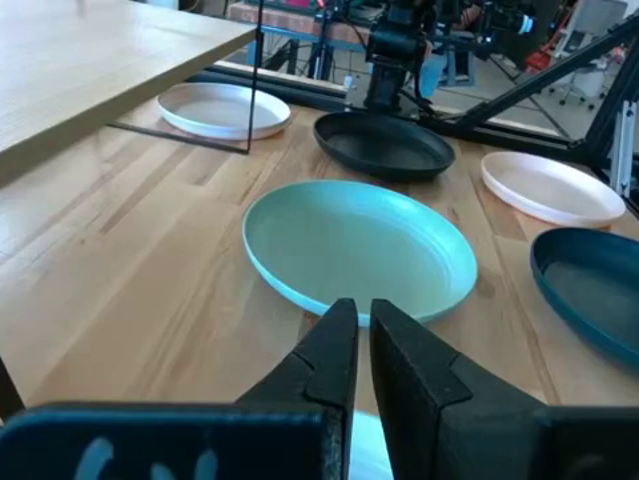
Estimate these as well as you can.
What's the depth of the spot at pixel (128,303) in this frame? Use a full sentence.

The z-distance from the camera to the spot at pixel (128,303) is 30.4 centimetres.

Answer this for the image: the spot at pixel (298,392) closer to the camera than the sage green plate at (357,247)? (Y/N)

Y.

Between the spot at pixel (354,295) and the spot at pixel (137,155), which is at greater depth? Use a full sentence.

Out of the spot at pixel (354,295) and the spot at pixel (137,155), the one further from the camera is the spot at pixel (137,155).

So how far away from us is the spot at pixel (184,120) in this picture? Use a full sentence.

The estimated depth of the spot at pixel (184,120) from the camera is 54.8 centimetres.

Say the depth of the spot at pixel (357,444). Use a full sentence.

The distance between the camera and the spot at pixel (357,444) comes out to 22.3 centimetres.

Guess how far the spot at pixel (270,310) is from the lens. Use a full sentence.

The z-distance from the camera to the spot at pixel (270,310) is 32.0 centimetres.

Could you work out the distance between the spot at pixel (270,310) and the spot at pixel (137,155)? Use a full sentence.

The vector from the spot at pixel (270,310) to the spot at pixel (137,155) has a length of 28.1 centimetres.

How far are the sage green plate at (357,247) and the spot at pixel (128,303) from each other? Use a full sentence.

The segment joining the sage green plate at (357,247) and the spot at pixel (128,303) has a length of 19.4 centimetres.

